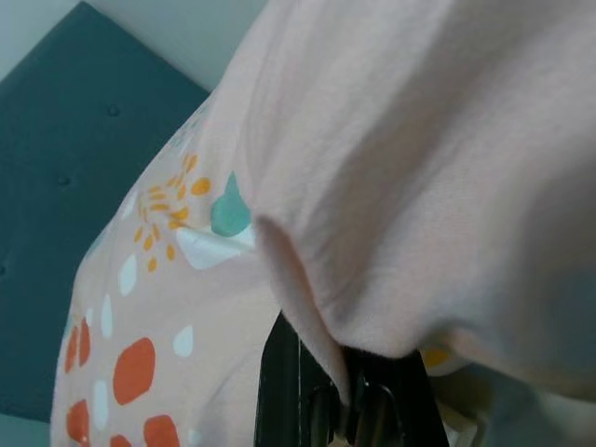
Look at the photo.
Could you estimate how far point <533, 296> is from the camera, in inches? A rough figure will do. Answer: 3 in
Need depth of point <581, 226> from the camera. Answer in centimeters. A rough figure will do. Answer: 7 cm
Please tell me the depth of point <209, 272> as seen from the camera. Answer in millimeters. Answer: 150 mm
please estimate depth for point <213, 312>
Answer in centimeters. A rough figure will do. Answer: 14 cm
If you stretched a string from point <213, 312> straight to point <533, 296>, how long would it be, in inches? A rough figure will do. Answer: 4 in
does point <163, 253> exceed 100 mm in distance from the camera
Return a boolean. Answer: True
